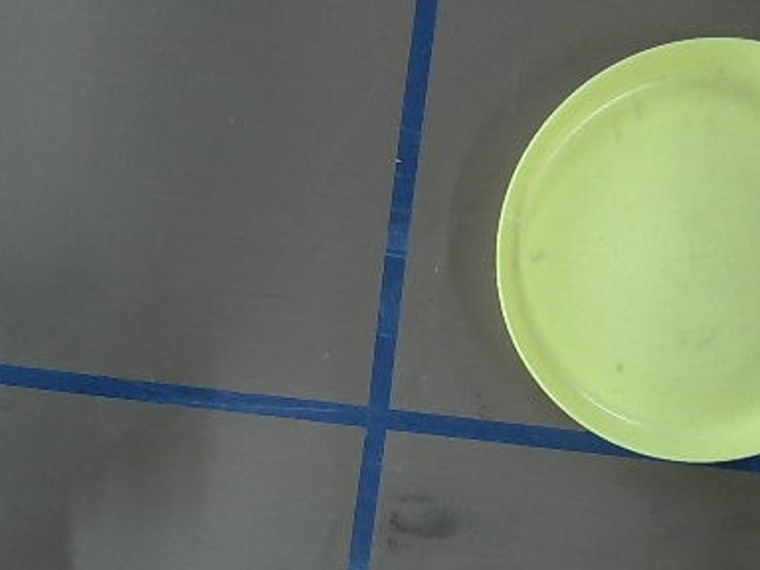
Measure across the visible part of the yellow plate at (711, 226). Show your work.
True size ≈ 18.5 cm
Opposite edges: (708, 40), (708, 460)
Size in pixels = 460 - 40 = 420 px
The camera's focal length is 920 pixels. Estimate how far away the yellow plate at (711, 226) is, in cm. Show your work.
Depth = focal length × true size / size in pixels = 920 × 18.5 / 420 = 40.5 cm
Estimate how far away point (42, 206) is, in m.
0.434
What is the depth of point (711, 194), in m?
0.413
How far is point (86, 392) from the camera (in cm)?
44.2
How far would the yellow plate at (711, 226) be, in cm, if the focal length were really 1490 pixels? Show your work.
Depth = focal length × true size / size in pixels = 1490 × 18.5 / 420 = 65.6 cm
